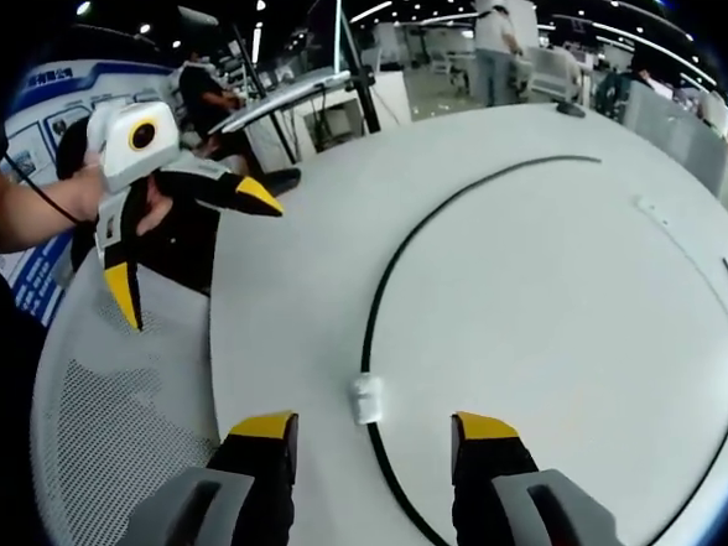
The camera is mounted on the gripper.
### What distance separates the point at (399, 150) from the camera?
41.3 centimeters or so.

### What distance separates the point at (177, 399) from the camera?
17.9 centimeters or so.

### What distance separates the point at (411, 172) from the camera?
35.0 centimeters or so.

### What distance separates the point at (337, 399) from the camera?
16.7 centimeters or so.

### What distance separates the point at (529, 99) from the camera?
196.8 centimeters or so.

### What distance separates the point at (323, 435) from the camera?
15.1 centimeters or so.

